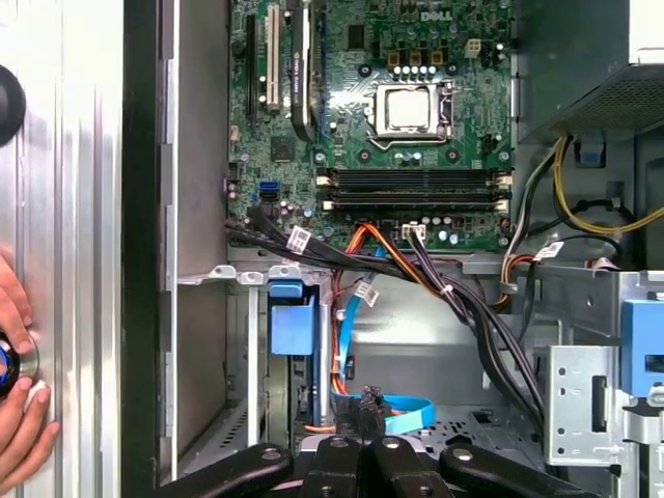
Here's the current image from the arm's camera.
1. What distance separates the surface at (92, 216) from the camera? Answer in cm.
39 cm
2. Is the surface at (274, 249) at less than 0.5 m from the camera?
yes
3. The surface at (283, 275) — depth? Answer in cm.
22 cm
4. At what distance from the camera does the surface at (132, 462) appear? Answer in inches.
8 in
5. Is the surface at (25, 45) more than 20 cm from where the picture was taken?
yes
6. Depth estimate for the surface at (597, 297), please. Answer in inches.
9 in
